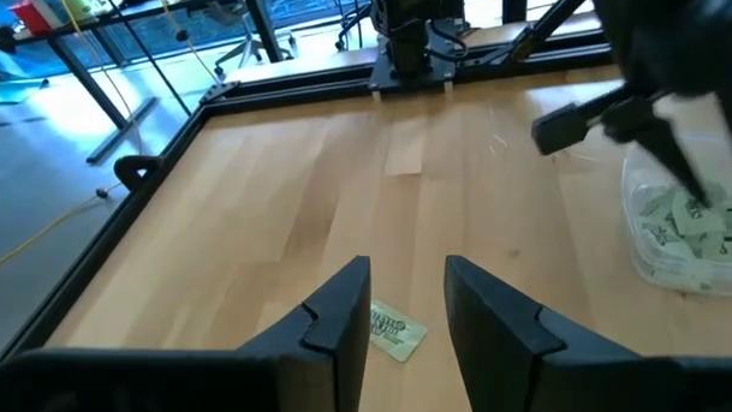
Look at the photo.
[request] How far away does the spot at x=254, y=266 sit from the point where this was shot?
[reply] 0.419 m
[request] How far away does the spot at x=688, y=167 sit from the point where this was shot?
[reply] 0.249 m
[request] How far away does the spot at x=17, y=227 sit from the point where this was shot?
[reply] 2.321 m
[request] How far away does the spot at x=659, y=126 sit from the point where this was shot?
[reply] 0.242 m
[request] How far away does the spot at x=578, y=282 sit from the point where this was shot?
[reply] 0.319 m
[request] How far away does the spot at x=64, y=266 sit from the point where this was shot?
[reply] 1.947 m
